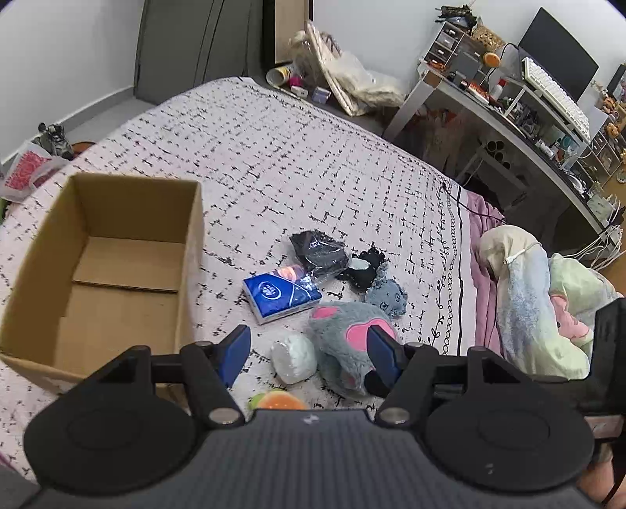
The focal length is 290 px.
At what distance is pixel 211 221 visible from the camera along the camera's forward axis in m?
0.367

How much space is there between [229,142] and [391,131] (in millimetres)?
598

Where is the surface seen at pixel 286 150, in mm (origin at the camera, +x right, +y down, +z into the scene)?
(-44, -211, 526)

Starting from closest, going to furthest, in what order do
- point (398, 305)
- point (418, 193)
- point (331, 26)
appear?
point (398, 305) < point (418, 193) < point (331, 26)

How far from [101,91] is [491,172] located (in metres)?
1.960

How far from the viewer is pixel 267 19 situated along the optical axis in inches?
25.85

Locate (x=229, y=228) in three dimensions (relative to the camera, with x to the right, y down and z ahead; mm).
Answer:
(-106, -43, 370)

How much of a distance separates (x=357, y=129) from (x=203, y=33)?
3.464 feet

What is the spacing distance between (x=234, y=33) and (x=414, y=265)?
129.8cm

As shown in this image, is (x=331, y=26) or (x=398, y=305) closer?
(x=398, y=305)

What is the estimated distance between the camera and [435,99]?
2.936 ft

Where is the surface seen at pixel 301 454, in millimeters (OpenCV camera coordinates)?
(-2, 38, 48)

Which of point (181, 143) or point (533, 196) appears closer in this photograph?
point (181, 143)

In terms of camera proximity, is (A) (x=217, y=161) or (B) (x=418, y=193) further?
(B) (x=418, y=193)

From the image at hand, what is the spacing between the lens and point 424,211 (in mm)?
536

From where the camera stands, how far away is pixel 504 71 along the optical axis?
741 millimetres

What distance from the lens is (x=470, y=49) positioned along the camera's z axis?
26.92 inches

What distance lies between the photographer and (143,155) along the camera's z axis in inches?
15.83

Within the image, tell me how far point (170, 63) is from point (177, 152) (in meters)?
1.259

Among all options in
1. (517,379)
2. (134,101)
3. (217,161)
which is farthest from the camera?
(134,101)

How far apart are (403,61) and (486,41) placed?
14.25 inches

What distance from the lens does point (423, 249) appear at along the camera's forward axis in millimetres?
464

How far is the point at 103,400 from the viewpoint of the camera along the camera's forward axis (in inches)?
2.15
